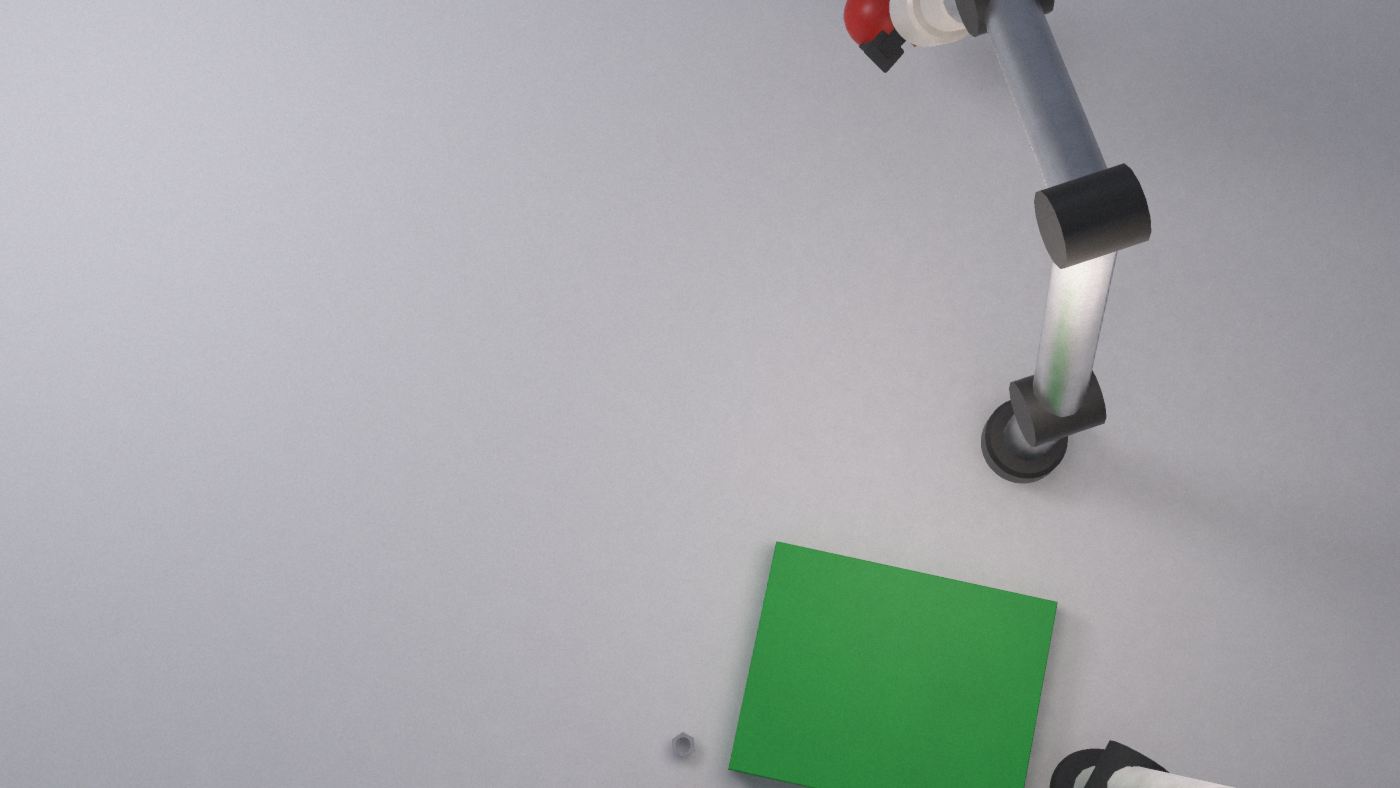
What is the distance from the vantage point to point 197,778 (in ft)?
5.62

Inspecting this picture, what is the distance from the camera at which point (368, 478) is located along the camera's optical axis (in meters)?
1.77

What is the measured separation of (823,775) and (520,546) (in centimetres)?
33.4

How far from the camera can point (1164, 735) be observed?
5.648ft

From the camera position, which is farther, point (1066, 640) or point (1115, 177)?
point (1066, 640)

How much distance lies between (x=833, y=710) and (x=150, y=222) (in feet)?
2.52

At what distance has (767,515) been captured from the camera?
1761 millimetres

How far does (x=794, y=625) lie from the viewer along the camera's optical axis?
171.7 centimetres

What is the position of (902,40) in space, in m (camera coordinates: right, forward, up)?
(0.170, 1.648, 0.296)

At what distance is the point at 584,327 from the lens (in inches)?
70.75

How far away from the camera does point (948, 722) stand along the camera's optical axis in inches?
66.92

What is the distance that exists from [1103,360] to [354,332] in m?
0.68

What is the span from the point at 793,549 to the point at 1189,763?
39.2 centimetres

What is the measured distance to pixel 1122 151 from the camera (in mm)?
1832

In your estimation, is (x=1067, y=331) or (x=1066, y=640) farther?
(x=1066, y=640)

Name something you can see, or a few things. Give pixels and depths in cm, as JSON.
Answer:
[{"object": "box", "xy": [890, 678], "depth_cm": 170.8}]

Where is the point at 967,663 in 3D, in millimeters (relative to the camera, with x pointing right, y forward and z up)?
(232, 1710, -234)
